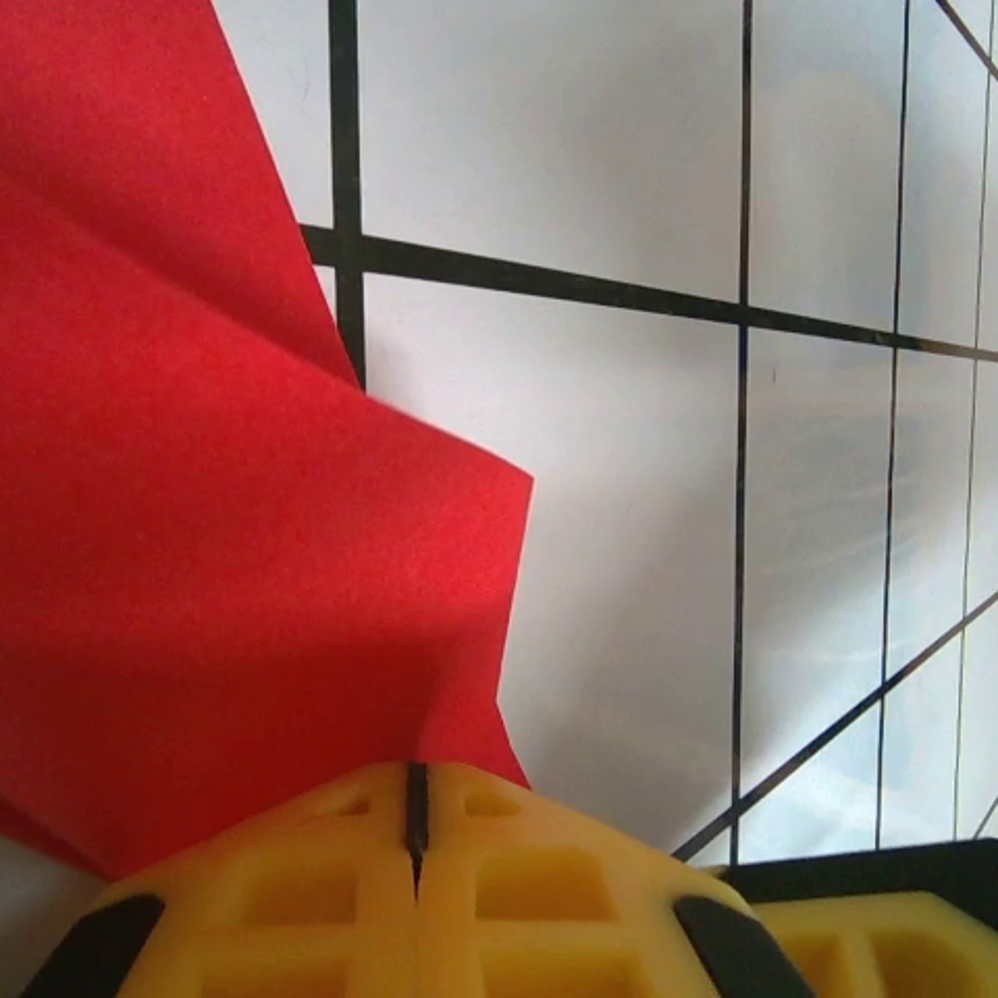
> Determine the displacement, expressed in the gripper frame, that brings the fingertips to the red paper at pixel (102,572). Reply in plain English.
It needs 0.026m to the left, 0.038m up and 0.013m back.
